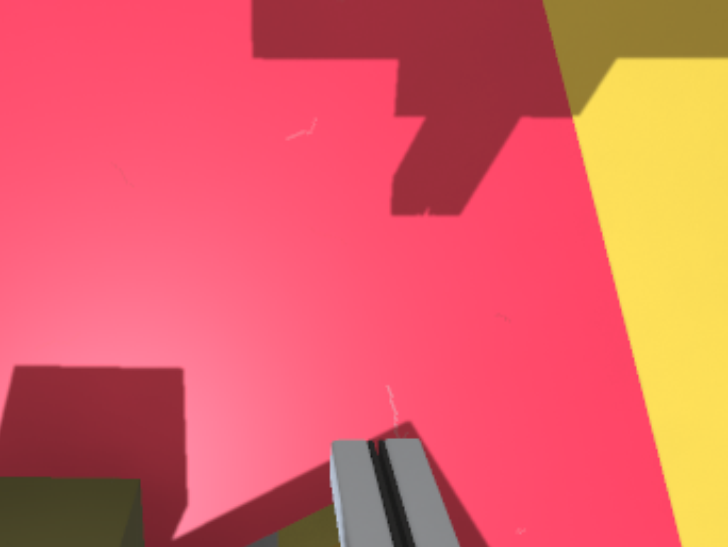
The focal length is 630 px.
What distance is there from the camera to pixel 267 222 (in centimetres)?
14.2

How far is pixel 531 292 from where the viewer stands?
0.157 meters

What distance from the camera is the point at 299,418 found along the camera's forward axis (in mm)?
160

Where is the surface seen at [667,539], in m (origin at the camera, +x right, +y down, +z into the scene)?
(0.083, 0.075, 0.189)

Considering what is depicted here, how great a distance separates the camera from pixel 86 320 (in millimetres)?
143

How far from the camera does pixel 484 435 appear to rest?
0.169 metres

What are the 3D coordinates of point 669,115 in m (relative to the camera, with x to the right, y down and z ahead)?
(0.064, -0.034, 0.147)

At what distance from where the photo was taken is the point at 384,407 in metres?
0.162

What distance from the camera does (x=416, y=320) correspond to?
0.509ft

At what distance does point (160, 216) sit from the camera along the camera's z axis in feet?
0.451

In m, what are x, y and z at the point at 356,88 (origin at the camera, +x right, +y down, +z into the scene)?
(-0.002, -0.039, 0.135)

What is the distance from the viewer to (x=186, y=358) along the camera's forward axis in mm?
150
